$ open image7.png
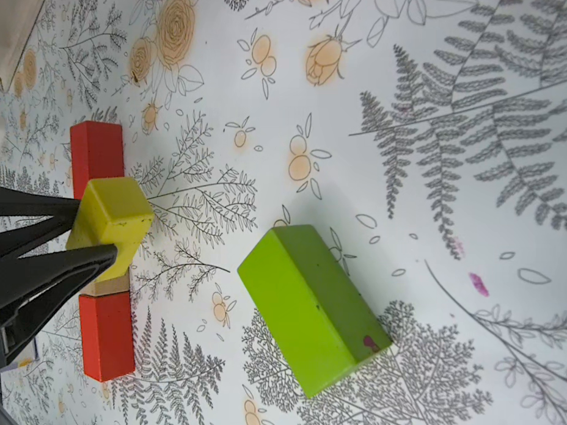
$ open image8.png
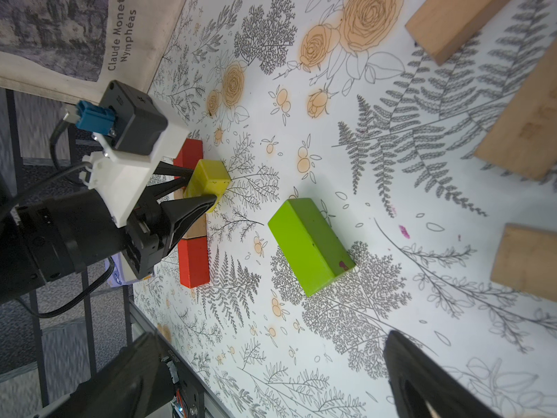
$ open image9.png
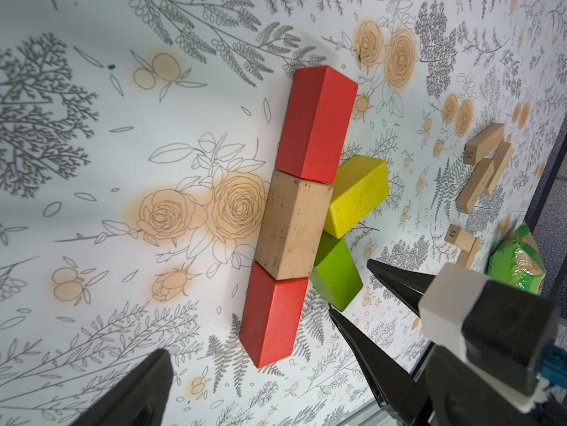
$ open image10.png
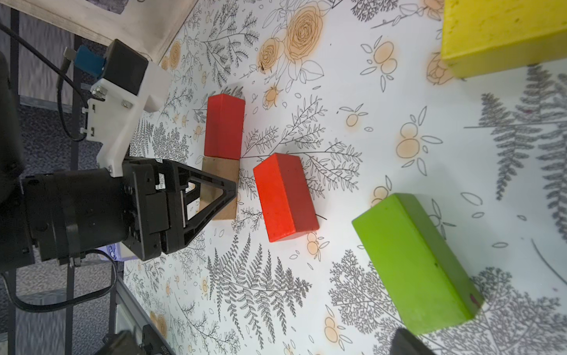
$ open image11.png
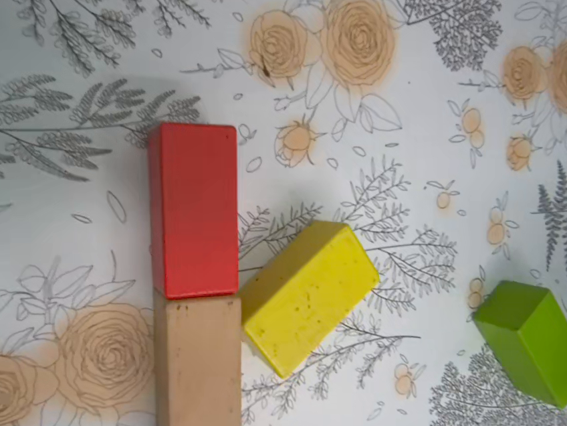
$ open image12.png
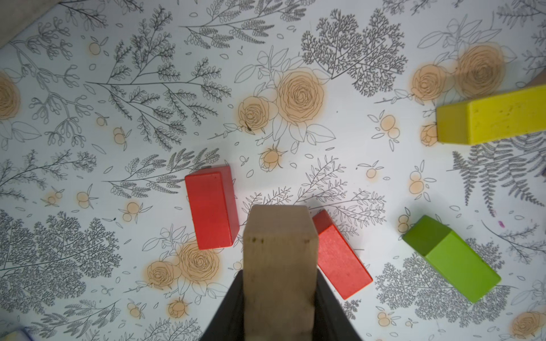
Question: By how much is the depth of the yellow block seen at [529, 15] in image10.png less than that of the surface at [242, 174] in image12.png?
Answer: 0.059m

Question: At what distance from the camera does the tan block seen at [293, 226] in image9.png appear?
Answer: 0.156m

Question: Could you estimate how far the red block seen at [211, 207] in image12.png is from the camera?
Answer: 0.148m

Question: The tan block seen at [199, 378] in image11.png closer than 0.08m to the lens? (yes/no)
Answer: No

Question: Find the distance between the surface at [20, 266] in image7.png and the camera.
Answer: 0.181m

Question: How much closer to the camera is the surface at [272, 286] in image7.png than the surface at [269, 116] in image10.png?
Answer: 0.078m

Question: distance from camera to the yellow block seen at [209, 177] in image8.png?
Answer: 0.255m

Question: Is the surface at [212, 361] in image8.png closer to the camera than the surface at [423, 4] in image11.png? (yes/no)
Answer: No

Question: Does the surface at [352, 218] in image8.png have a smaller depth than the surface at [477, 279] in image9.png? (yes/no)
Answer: No

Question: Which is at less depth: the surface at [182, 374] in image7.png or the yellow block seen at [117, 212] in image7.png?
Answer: The yellow block seen at [117, 212] in image7.png

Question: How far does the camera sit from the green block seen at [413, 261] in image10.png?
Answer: 0.133m

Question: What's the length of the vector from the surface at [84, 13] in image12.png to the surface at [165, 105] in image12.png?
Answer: 0.089m

